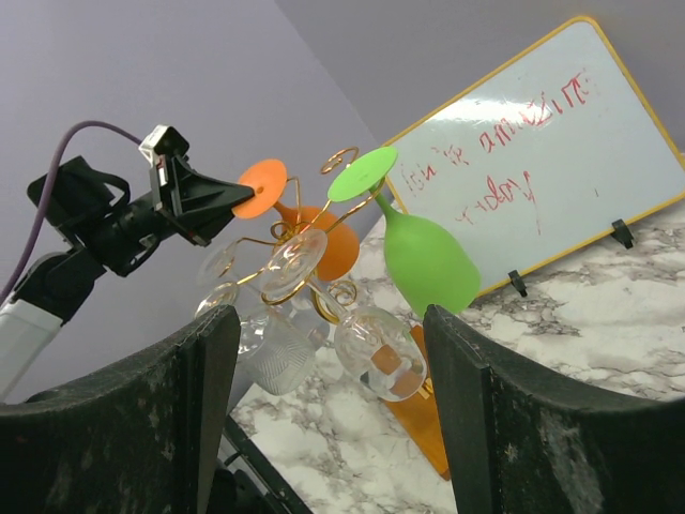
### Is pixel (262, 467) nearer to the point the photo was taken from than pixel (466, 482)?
No.

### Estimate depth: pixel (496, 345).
Roughly 10.2 cm.

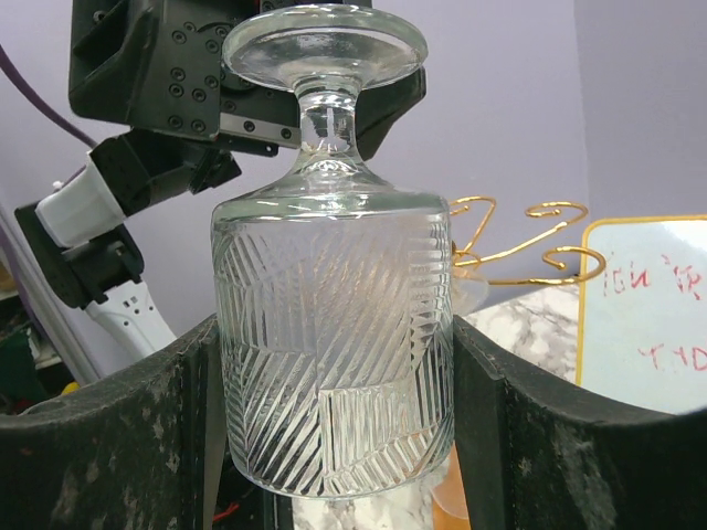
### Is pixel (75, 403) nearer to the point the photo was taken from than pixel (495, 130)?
Yes.

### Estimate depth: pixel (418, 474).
Roughly 10.9 cm.

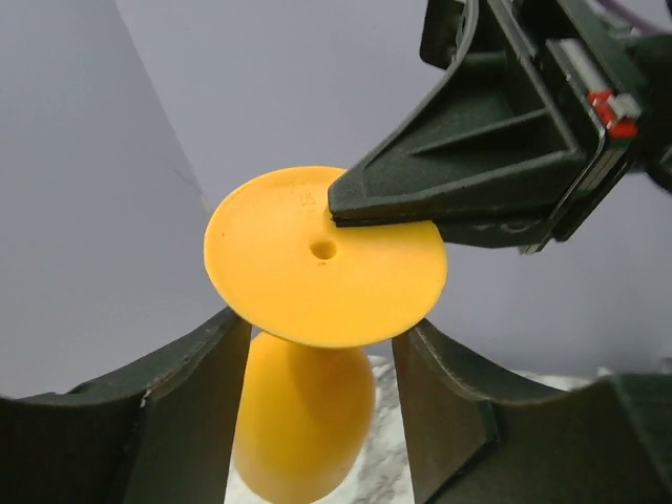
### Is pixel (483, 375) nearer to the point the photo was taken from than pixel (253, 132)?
Yes.

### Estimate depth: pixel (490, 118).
Roughly 15.1 cm.

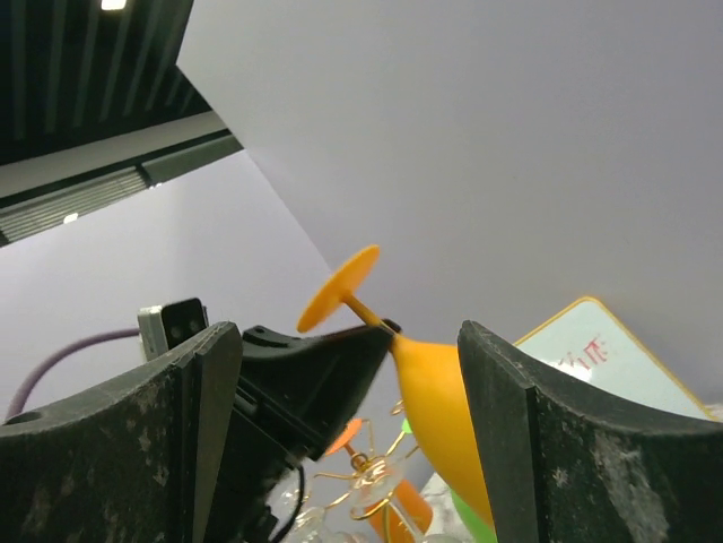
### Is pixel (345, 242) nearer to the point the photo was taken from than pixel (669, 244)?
No.

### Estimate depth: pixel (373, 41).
Roughly 76.4 cm.

